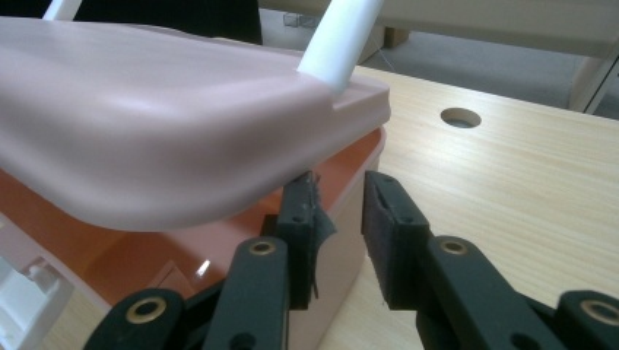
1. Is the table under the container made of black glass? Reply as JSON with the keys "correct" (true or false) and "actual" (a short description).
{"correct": false, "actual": "a light, wood-grained surface"}
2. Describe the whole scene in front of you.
Your black gripper fingers reach in from the bottom of the view, with one of them at the rim of a pink plastic container under its tilted lid. The container has an orange-looking interior and white handle parts, and it sits on a light wood-grained table with a round hole in it. Beyond the table are a grey floor and parts of other furniture.
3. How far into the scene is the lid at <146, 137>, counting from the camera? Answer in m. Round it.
It's about 0.07 m away.
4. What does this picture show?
A black two-fingered gripper is at the edge of a pale pink plastic container whose lid is partly raised, on a light wood-grained table.
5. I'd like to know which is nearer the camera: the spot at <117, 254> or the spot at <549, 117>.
Pretty sure it's the spot at <117, 254>.
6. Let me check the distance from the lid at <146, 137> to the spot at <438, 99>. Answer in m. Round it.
Roughly 0.44 m.
